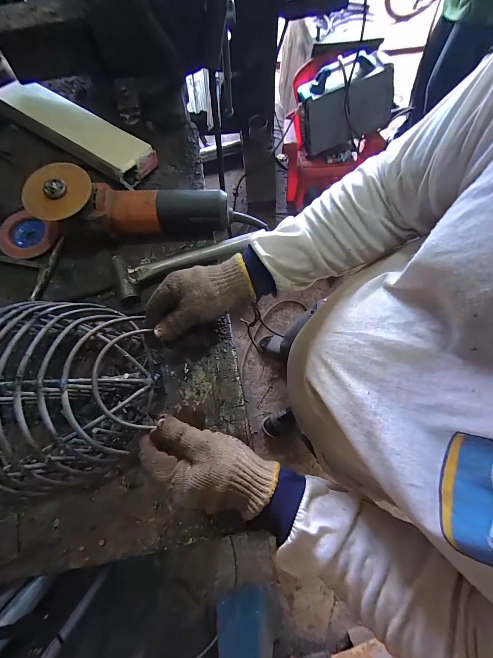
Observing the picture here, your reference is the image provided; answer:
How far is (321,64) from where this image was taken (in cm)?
115.7

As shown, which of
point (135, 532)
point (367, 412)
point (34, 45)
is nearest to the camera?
point (367, 412)

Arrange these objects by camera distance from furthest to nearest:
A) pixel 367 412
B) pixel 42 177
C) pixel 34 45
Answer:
pixel 34 45 > pixel 42 177 > pixel 367 412

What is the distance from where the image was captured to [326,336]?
29.7 cm

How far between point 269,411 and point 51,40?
121.5 centimetres

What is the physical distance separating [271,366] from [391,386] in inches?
41.75

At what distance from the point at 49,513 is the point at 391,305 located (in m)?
0.46

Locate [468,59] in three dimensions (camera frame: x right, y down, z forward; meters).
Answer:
(0.869, -1.053, 1.059)

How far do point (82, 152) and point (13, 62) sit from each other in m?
0.17

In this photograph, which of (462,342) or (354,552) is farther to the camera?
(354,552)

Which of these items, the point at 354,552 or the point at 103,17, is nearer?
the point at 354,552

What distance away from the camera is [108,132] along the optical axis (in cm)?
46.8

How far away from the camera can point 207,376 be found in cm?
38.3

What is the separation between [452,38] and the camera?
1.00m

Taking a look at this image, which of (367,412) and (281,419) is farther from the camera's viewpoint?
(281,419)

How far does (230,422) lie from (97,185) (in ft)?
1.29

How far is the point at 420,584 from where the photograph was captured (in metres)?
0.22

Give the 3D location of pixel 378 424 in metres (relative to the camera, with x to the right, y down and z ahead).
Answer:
(0.109, 0.079, 0.223)

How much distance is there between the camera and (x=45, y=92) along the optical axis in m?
0.49

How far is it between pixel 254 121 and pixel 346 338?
1364mm

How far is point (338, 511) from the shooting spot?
262 millimetres

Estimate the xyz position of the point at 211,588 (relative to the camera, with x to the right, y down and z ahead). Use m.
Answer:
(-0.135, 1.015, 1.058)

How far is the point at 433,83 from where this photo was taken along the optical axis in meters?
1.13
